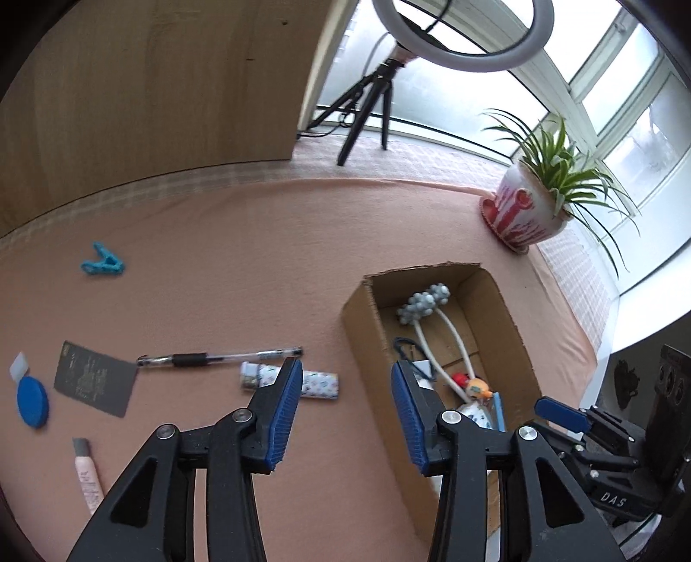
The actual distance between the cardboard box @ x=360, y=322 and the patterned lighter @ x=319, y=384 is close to 0.063 m.
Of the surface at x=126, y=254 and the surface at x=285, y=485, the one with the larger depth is the surface at x=126, y=254.
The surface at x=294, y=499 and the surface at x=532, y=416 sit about 0.263 m from each other.
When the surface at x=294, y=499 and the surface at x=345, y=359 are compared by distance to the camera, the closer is the surface at x=294, y=499.
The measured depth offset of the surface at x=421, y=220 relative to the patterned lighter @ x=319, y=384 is 0.172 m.
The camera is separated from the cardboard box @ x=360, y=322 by 0.220 m.
